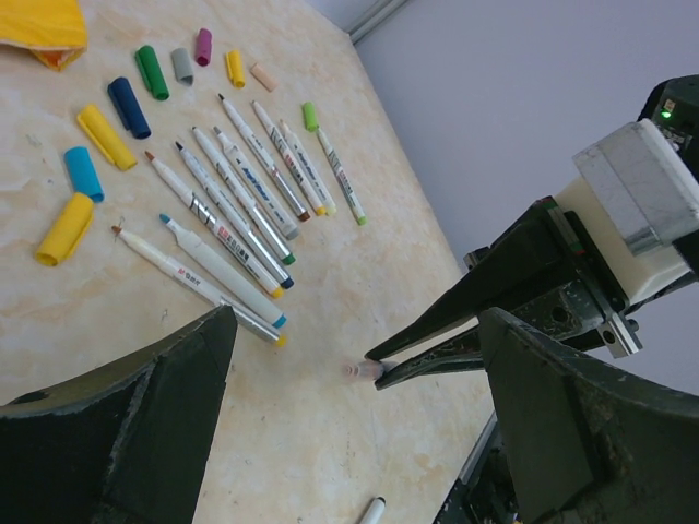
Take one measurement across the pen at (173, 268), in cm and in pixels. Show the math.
Actual span ≈ 13.2 cm
Edges: (111, 227), (284, 342)
Span in pixels = √((284 - 111)² + (342 - 227)²) = 208 px
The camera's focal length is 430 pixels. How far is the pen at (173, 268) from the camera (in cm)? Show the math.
Distance from the camera = focal length × actual span / span in pixels = 430 × 13.2 / 208 = 27.3 cm
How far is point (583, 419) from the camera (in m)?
0.08
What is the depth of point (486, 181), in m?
0.76
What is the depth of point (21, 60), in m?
0.24
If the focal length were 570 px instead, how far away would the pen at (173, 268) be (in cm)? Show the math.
Distance from the camera = focal length × actual span / span in pixels = 570 × 13.2 / 208 = 36.2 cm
